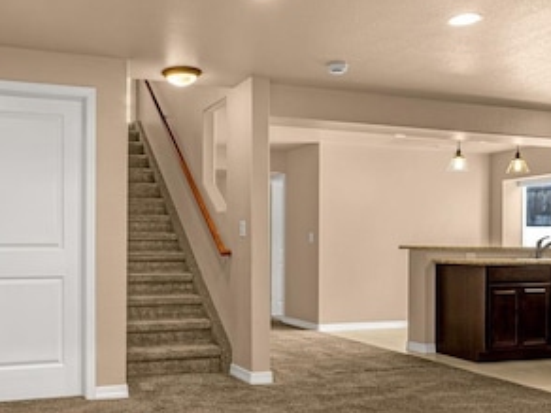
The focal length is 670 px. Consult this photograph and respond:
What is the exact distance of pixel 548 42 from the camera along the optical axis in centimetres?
449

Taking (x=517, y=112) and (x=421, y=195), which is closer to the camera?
(x=517, y=112)

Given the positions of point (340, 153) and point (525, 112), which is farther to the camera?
point (340, 153)

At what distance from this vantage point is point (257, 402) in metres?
4.34

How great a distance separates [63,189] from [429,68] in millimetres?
2751

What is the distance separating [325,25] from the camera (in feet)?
13.1

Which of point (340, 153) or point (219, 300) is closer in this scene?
point (219, 300)

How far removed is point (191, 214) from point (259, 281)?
59.4 inches

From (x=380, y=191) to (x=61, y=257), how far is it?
18.0 ft

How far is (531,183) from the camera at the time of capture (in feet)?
31.7

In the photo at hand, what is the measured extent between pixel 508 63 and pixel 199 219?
2.81 metres

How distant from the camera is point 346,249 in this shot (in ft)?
28.5

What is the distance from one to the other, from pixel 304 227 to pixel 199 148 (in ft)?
9.13

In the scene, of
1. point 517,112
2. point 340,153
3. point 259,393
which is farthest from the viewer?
point 340,153

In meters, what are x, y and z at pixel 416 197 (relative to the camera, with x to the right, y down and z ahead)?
(1.84, -0.11, 9.31)

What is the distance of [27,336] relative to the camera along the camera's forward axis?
417 cm

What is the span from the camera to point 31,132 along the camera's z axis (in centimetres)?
424

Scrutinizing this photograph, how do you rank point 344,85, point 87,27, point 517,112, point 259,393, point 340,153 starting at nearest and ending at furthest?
point 87,27 → point 259,393 → point 344,85 → point 517,112 → point 340,153

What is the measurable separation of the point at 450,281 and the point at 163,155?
10.5 ft

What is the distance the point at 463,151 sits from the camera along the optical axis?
946 cm

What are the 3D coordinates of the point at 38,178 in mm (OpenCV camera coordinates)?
(-1562, -190, 4245)

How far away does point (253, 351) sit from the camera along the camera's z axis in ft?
16.3

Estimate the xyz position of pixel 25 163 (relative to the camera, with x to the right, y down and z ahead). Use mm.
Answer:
(-1638, -288, 4208)
